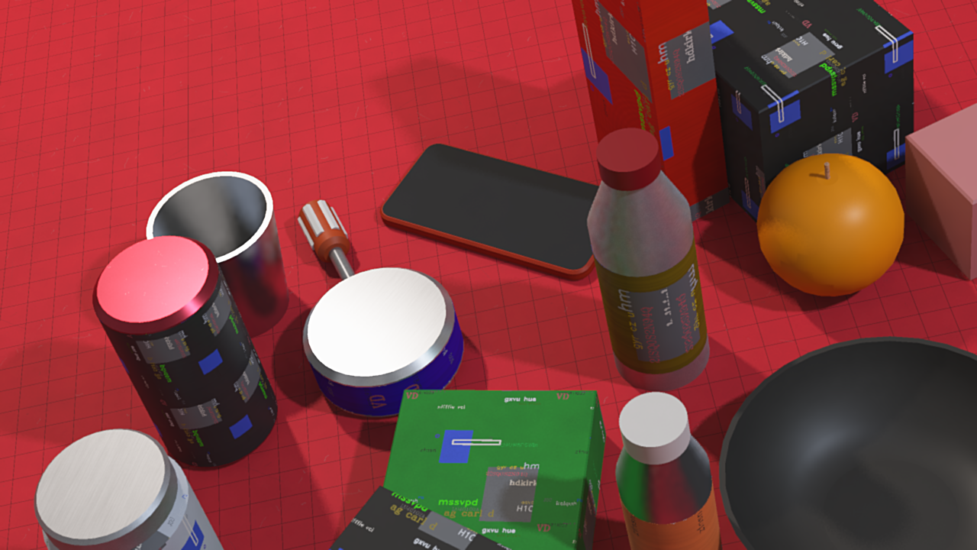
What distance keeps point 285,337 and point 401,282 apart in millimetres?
84

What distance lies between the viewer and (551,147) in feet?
3.550

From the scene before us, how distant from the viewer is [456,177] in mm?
1068

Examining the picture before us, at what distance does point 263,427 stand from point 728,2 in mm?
350

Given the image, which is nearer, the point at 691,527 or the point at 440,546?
the point at 440,546

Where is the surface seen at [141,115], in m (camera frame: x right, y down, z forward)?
(-0.230, -0.106, 1.174)

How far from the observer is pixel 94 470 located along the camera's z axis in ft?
2.609

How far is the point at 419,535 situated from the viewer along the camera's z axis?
665mm

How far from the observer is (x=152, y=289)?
0.887 meters

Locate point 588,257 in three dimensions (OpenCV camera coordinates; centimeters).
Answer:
(5.7, -1.0, 100.5)

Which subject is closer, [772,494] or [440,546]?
[440,546]

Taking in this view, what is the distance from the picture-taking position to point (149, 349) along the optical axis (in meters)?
0.883

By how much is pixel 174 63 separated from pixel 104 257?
0.585 ft

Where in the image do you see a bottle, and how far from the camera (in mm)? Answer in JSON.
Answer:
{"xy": [665, 478], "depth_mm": 780}

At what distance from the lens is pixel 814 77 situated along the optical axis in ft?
3.083

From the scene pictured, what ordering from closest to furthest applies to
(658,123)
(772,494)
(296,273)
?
(772,494) < (658,123) < (296,273)

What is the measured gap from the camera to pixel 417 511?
67.3cm

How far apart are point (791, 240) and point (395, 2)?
395mm
